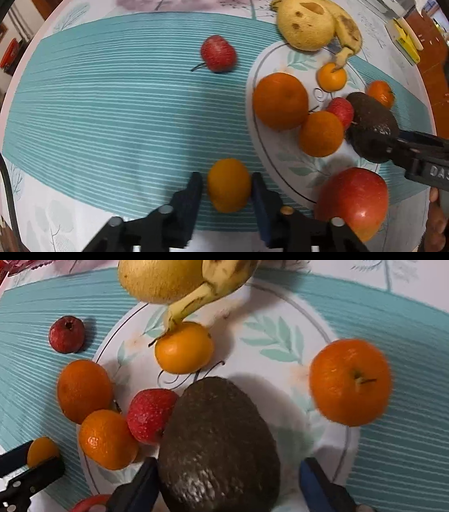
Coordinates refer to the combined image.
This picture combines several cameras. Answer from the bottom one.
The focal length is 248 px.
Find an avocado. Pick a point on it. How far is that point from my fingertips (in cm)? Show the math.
Where the fingertips would meet: at (232, 463), depth ≈ 12.9 cm
Avocado: at (219, 457), depth ≈ 9.5 cm
Ahead = object depth - fingertip depth = 9.5 - 12.9 = -3.4 cm
Right of the fingertips ≈ -0.5 cm
Down from the fingertips ≈ -1.2 cm
Straight-line distance = sqrt(ahead^2 + right^2 + down^2) = sqrt((-3.4)^2 + (-0.5)^2 + (-1.2)^2) = 3.6 cm
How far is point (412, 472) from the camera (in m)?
0.113
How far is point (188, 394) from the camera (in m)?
0.120
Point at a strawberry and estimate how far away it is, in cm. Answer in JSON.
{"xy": [150, 414], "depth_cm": 12.6}
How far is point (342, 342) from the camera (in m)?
0.110
